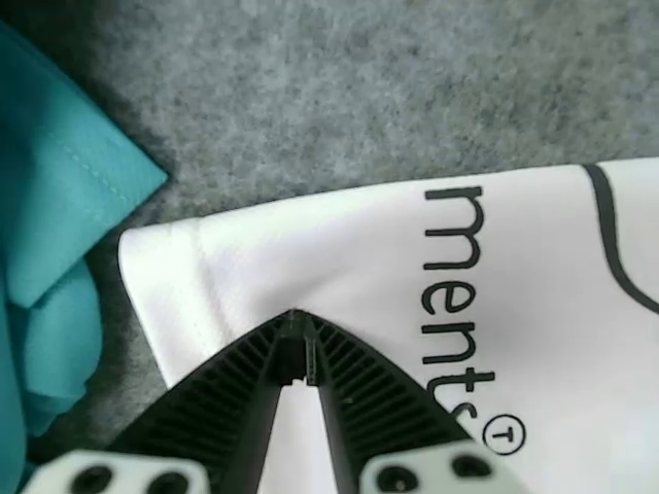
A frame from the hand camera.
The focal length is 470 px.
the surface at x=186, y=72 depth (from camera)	0.10 m
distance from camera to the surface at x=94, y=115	0.10 m
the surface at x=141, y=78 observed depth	0.10 m
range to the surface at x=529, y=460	0.13 m
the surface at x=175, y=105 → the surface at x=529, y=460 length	0.13 m
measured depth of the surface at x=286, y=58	0.10 m
